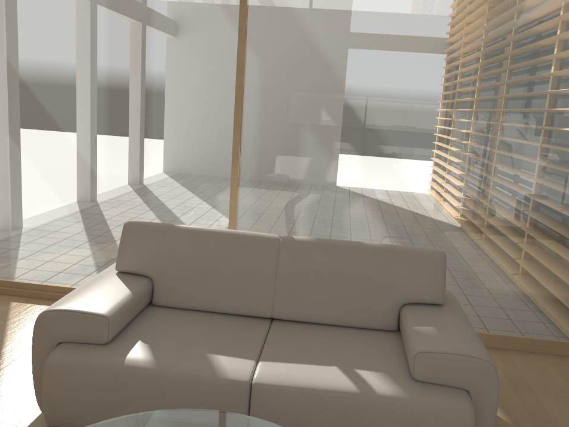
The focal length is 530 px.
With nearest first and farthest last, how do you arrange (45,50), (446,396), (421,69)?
(446,396), (421,69), (45,50)

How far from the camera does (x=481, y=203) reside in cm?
349

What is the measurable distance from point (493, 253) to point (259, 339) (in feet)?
6.00

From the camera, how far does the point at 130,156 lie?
3726mm

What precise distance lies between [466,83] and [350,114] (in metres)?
0.76

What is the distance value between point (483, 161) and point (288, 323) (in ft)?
5.56

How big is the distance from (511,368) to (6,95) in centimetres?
388

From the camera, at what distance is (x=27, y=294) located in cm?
400

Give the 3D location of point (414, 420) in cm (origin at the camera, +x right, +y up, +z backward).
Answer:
(52, -83, -214)

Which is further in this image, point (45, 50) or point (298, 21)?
point (45, 50)

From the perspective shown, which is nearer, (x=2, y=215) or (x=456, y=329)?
(x=456, y=329)

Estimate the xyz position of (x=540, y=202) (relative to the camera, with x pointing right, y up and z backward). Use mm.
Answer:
(1669, 70, -3442)

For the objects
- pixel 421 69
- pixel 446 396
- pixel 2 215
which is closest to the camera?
pixel 446 396

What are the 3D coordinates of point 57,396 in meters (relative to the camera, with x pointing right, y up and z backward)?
(-0.98, -0.79, -2.32)

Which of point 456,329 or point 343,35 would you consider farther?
point 343,35

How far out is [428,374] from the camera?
225 cm

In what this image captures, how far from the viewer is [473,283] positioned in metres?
3.59

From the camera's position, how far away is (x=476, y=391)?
2240mm

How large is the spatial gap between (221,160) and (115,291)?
1.33m

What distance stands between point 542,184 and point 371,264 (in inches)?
56.9

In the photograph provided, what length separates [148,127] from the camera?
367cm

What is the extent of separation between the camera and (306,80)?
347cm

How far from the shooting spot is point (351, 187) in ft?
11.7
